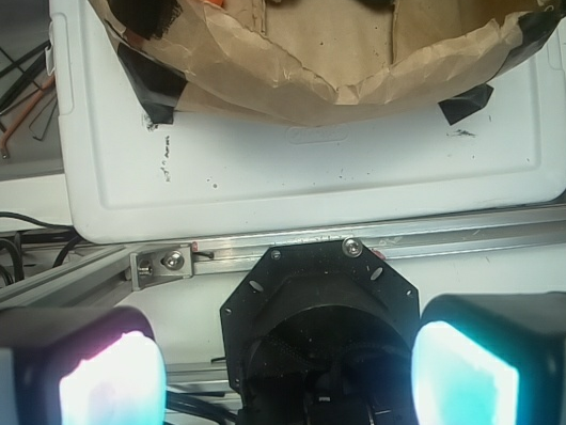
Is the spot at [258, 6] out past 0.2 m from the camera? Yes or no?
Yes
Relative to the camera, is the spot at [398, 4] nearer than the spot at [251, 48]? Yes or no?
No
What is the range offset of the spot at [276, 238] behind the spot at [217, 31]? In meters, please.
0.144 m
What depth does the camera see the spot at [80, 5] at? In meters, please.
0.288 m
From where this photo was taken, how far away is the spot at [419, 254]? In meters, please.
0.287 m
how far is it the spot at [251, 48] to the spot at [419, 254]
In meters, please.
0.214 m
